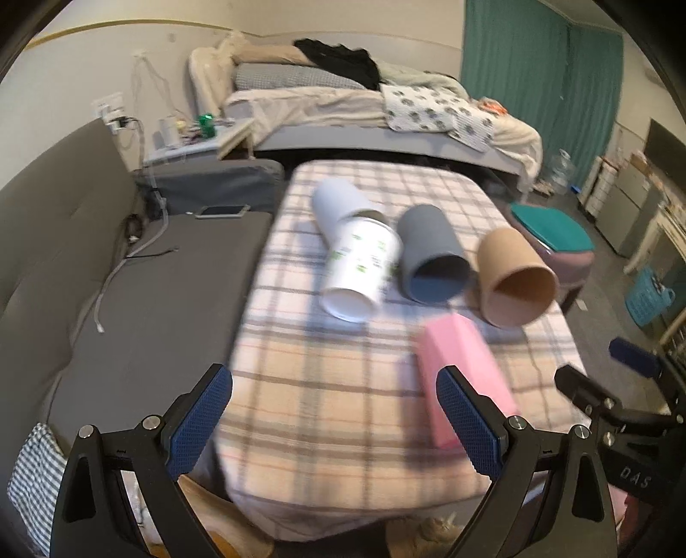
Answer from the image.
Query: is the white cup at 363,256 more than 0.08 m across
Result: No
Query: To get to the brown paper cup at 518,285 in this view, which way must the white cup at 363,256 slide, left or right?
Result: Right
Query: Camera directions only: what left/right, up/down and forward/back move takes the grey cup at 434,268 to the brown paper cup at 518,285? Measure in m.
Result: Right: 0.104 m; down: 0.019 m; back: 0.029 m
